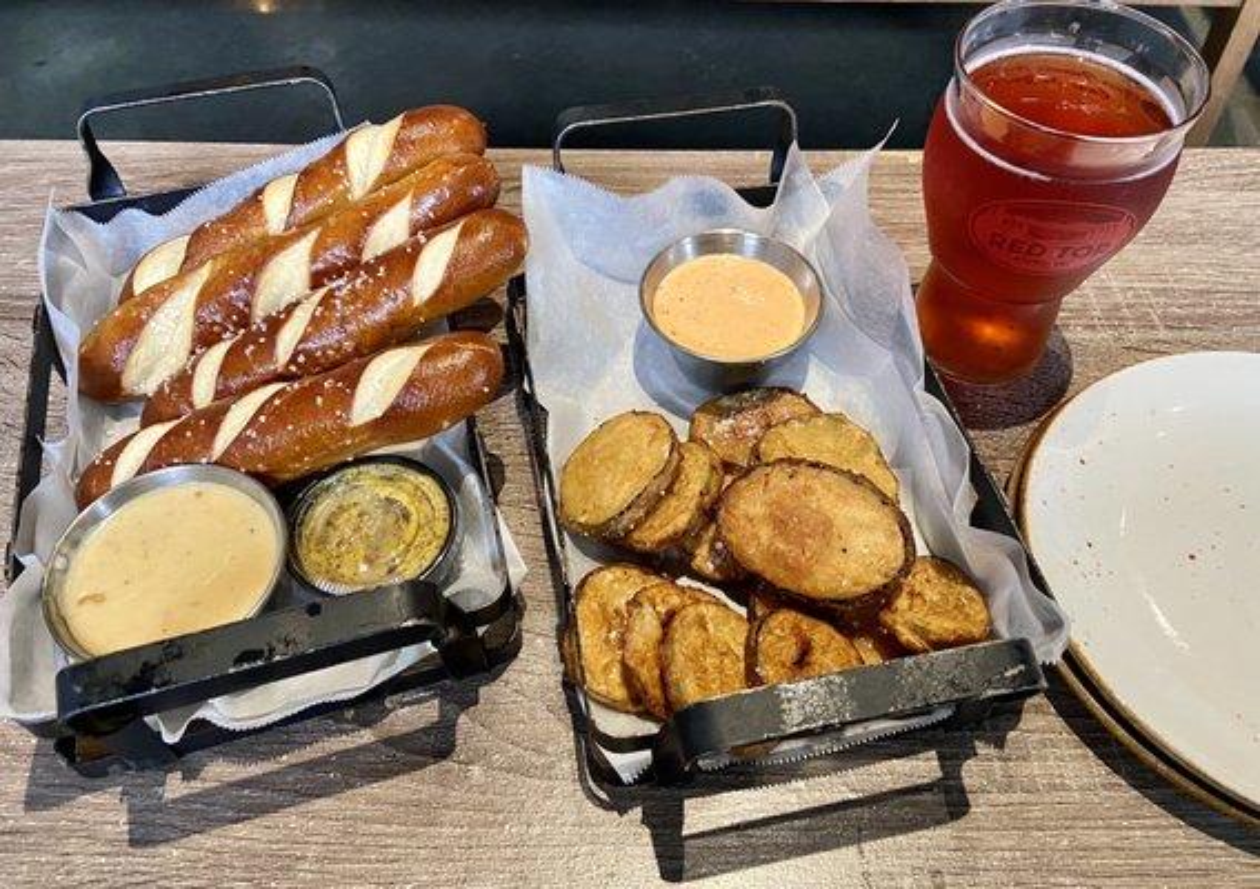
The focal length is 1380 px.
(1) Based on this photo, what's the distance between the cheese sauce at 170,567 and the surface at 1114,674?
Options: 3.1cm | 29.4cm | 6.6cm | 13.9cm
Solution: 29.4cm
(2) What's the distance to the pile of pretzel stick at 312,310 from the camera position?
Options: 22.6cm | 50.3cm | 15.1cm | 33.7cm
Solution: 50.3cm
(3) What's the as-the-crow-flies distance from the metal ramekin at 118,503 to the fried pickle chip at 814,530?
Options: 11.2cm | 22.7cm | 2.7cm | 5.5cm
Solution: 22.7cm
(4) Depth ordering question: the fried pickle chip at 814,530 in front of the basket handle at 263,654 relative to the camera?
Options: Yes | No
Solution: No
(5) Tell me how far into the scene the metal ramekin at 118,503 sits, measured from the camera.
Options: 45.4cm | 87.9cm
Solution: 45.4cm
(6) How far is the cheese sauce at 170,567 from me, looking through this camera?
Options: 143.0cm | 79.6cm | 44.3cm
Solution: 44.3cm
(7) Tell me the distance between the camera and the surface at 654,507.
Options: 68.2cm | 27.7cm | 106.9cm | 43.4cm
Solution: 43.4cm
